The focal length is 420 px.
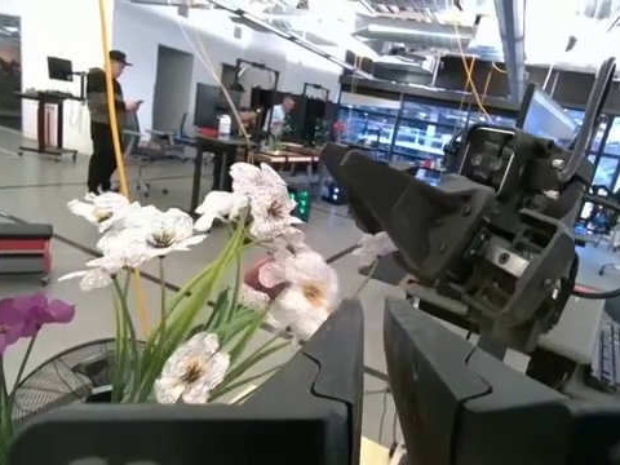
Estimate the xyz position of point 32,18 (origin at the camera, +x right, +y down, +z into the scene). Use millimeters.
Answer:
(-3314, -2564, 5152)

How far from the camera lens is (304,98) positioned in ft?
17.715

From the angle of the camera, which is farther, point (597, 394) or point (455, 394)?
point (597, 394)

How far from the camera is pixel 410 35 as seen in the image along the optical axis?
502.4 cm

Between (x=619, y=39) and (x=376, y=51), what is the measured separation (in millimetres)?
2605

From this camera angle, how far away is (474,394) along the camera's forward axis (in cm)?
5.7

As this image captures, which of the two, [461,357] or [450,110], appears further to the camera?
[450,110]

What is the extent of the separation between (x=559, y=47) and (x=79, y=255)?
501.6cm

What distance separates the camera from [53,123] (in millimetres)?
5535

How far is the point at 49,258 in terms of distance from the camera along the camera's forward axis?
2.939m

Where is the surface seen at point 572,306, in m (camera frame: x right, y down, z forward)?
(0.759, 0.214, 1.160)

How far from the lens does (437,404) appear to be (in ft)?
0.218

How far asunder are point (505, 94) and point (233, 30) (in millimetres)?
3441

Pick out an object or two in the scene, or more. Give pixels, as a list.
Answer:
- flowers (173,233)

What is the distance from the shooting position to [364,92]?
5.332m

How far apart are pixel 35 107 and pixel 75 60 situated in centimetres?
80.5

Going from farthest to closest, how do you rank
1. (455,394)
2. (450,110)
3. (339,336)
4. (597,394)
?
(450,110) > (597,394) > (339,336) > (455,394)

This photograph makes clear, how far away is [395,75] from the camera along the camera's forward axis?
5219 mm
